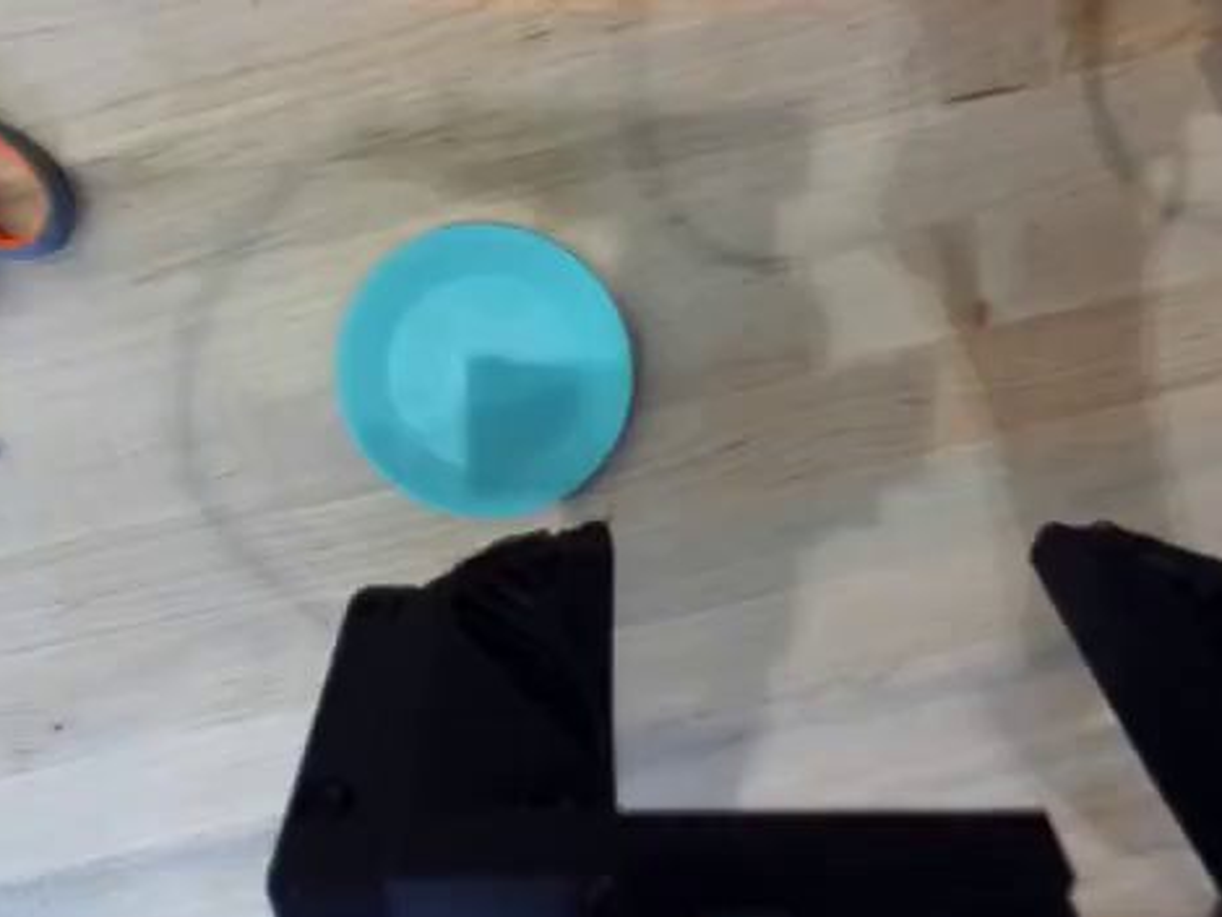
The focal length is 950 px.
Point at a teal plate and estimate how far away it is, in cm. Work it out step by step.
Pixel: (480, 366)
Edge pixels: (337, 369), (631, 369)
Apparent span = 631 - 337 = 294 px
Physical span: about 11.4 cm
Depth = focal length * physical span / apparent span = 950 * 11.4 / 294 = 36.8 cm
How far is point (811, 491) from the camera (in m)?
0.400
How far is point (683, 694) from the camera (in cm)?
41.5
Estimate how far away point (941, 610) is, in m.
0.416
